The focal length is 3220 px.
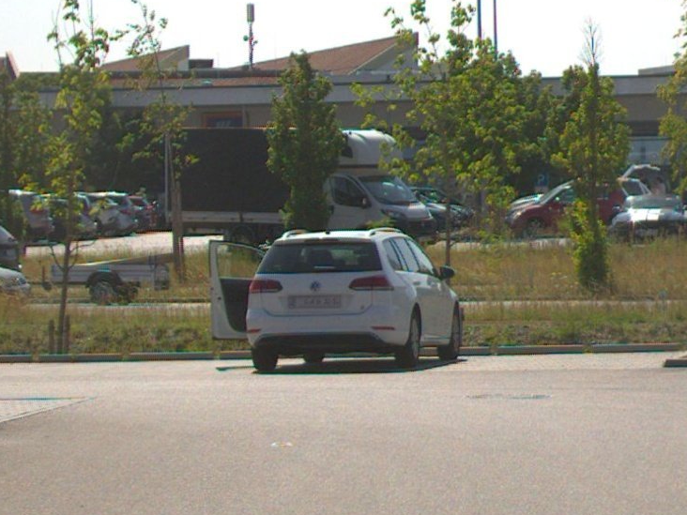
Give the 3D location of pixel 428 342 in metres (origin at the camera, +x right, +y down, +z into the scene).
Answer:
(0.89, 0.89, 33.49)

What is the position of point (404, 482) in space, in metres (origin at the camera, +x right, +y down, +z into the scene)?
(0.33, 1.20, 17.36)

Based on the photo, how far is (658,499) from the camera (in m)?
16.6

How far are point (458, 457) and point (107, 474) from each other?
8.35 feet

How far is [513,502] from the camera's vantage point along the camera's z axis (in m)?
16.2

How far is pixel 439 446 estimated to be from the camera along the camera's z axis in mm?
20038

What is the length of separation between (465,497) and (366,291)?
53.7 ft

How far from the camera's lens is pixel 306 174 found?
79.2 meters

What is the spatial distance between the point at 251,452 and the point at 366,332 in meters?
13.8

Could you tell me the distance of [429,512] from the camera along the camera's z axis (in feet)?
51.3

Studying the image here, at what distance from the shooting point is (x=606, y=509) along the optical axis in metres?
16.0

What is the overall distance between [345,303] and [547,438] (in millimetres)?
12199

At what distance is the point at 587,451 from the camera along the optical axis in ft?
64.7

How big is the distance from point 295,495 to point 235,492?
0.31m

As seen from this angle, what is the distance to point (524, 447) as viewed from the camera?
20.1 meters

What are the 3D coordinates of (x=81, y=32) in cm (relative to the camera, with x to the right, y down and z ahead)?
(-353, -302, 4353)

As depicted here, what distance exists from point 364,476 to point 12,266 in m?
35.2

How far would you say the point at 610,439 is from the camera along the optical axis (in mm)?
20991
